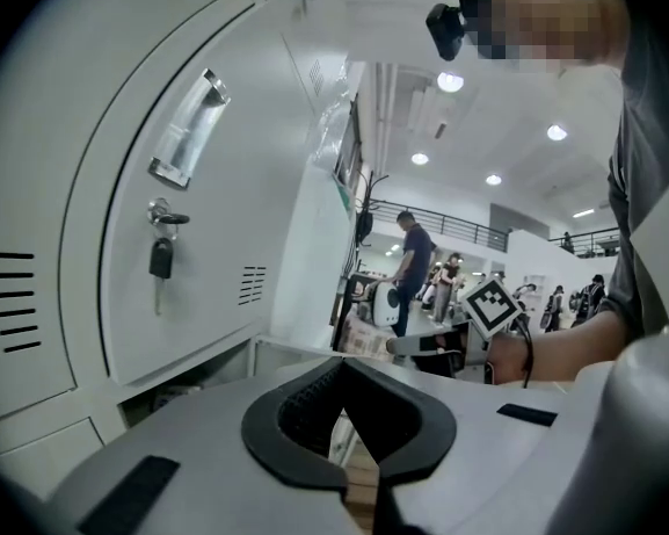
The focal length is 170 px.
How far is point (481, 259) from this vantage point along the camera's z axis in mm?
4875

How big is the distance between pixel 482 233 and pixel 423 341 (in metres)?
7.032

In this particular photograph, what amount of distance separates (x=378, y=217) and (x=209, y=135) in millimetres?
6170

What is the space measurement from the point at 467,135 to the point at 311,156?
528.3 centimetres

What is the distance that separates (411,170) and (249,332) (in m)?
6.596

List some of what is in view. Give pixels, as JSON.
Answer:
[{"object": "hanging key", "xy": [162, 254]}]

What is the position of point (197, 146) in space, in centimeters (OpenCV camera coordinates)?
(-12.0, -10.6, 11.4)

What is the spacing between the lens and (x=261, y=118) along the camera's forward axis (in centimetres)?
17.9

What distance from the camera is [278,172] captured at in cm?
26.1

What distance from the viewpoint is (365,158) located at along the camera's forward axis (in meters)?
5.119

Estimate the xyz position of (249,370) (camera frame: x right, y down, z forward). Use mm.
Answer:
(-174, 210, 308)

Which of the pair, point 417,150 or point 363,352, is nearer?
point 363,352

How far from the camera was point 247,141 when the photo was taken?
0.172 m

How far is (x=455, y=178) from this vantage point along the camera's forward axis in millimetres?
4764

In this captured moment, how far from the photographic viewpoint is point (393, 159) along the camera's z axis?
5.092 metres

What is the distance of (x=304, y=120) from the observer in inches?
11.26

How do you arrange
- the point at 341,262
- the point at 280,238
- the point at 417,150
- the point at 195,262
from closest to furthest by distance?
1. the point at 195,262
2. the point at 280,238
3. the point at 341,262
4. the point at 417,150

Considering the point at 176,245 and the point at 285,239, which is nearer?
the point at 176,245
